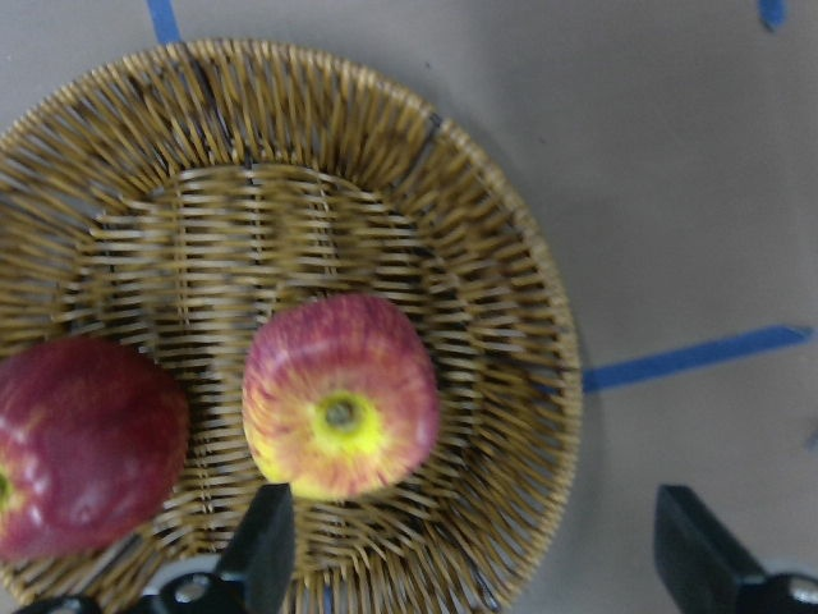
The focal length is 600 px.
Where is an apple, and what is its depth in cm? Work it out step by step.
Location: (339, 390)
Edges: (314, 301), (362, 493)
Size in the image = sqrt((362 - 314)^2 + (493 - 301)^2) = 198 px
Actual size ≈ 7.1 cm
Distance from the camera = focal length * actual size / size in the image = 600 * 7.1 / 198 = 21.5 cm
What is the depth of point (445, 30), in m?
0.246
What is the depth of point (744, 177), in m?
0.248
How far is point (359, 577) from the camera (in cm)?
26.9
